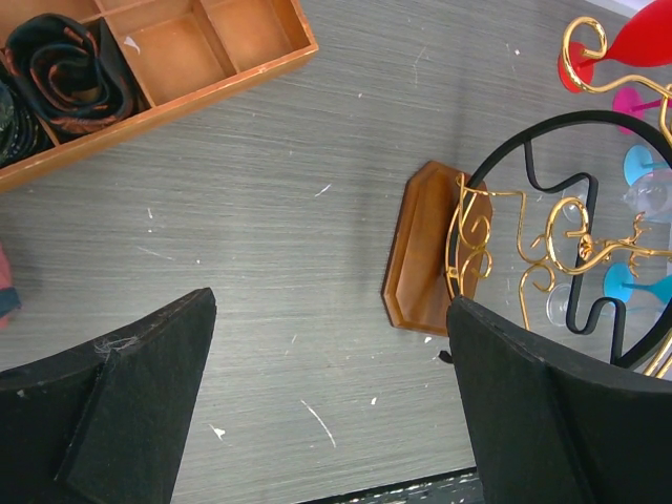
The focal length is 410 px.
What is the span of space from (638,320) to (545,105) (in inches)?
16.43

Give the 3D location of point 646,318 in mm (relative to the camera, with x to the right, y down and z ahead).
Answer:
(548, 114, 718)

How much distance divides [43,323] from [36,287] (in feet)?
0.115

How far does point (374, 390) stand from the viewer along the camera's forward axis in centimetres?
51.8

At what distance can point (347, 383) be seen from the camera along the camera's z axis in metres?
0.502

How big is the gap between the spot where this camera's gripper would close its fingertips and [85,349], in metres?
0.080

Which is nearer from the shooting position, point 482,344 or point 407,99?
point 482,344

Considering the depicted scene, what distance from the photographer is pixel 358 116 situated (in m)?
0.488

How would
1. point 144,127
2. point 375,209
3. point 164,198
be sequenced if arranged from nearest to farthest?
point 144,127, point 164,198, point 375,209

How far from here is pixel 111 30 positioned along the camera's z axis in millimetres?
344

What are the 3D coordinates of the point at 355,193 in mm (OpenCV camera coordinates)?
(23, -72, 492)

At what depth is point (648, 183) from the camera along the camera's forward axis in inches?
20.45

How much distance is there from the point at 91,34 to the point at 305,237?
271 millimetres

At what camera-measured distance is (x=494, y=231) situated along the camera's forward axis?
22.70 inches

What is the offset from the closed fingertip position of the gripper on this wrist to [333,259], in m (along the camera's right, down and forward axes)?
(-0.001, -0.010, 0.336)

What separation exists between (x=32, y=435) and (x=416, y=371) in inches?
20.41

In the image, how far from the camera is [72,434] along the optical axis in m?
0.069

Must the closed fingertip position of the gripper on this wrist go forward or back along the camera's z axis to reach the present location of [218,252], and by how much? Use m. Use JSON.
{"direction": "forward", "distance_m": 0.286}

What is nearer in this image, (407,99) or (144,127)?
(144,127)

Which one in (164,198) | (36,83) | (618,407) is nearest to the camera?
(618,407)

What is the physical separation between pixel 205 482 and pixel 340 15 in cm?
54.6

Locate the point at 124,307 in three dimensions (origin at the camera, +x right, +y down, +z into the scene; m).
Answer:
(-0.210, 0.053, 0.404)

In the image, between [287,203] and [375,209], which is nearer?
[287,203]

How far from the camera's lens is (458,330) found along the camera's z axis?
0.449 feet

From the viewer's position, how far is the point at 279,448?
47.4cm

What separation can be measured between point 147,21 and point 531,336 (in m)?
0.436

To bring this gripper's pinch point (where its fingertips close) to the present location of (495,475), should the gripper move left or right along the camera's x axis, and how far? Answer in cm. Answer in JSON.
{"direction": "right", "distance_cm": 4.3}
